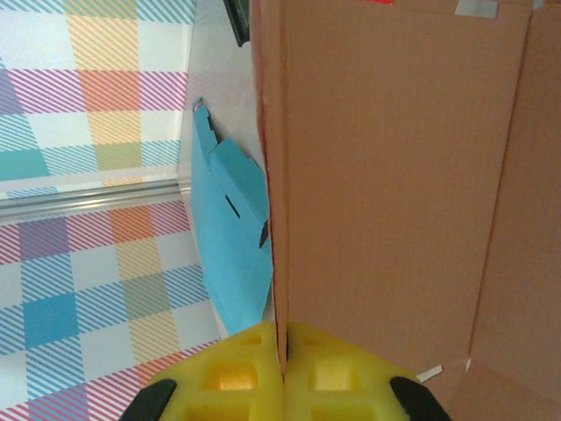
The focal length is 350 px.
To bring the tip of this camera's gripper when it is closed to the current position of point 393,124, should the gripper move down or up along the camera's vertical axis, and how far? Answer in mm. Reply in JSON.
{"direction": "up", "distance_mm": 69}

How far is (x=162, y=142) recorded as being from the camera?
71.6 centimetres

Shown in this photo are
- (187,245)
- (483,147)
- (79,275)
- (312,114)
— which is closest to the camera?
(312,114)

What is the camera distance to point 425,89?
13.1 centimetres

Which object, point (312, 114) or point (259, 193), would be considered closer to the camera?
point (312, 114)

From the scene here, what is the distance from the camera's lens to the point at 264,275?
361 millimetres

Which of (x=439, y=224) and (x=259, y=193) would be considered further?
(x=259, y=193)

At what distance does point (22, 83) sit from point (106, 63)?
123 millimetres

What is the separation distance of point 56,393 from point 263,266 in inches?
20.68

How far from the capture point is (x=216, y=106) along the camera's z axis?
471 millimetres

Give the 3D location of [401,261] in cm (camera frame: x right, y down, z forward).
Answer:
(5.5, 2.2, 15.2)

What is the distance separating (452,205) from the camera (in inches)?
5.92

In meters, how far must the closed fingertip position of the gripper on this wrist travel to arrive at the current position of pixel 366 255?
0.068

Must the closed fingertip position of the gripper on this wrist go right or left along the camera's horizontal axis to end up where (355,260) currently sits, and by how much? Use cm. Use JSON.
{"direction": "right", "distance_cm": 3.2}

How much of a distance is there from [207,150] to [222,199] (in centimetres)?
8.3

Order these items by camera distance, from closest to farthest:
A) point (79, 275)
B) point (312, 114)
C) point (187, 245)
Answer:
point (312, 114)
point (79, 275)
point (187, 245)

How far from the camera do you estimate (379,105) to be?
129 mm

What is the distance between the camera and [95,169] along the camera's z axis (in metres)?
0.720

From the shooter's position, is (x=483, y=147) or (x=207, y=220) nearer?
(x=483, y=147)

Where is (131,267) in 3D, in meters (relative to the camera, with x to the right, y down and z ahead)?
(-0.315, 0.122, 0.748)

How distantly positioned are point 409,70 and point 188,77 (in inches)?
20.28

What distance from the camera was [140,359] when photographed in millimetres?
670

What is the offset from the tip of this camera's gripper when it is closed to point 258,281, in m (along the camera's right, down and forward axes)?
(-0.022, 0.042, 0.284)

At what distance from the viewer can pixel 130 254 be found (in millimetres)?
760

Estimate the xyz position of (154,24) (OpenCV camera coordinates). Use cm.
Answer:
(-17.4, -26.9, 48.9)

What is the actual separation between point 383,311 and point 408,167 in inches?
2.60

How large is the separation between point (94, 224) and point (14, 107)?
304 mm
